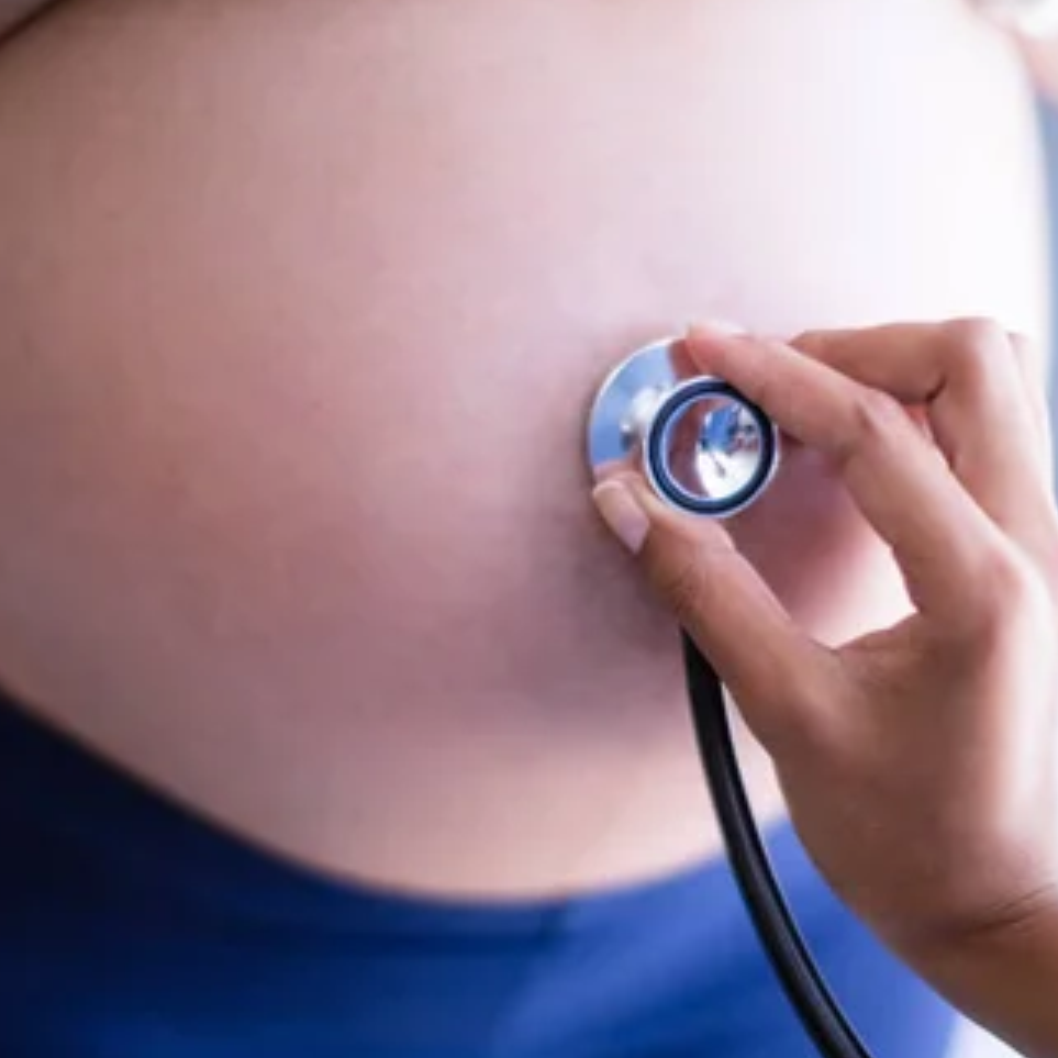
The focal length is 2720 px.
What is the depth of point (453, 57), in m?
0.600
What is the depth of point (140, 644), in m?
0.613
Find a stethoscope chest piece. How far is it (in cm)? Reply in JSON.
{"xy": [683, 433], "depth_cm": 59.4}
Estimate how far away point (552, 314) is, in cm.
59.8
